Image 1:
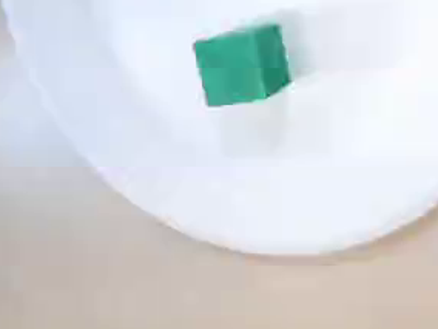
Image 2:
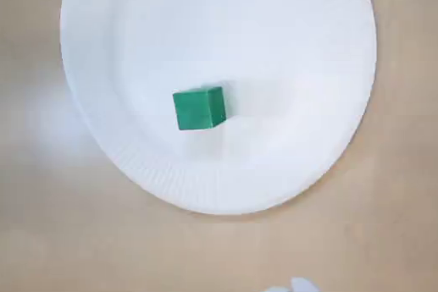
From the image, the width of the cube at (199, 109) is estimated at 1.2 in.
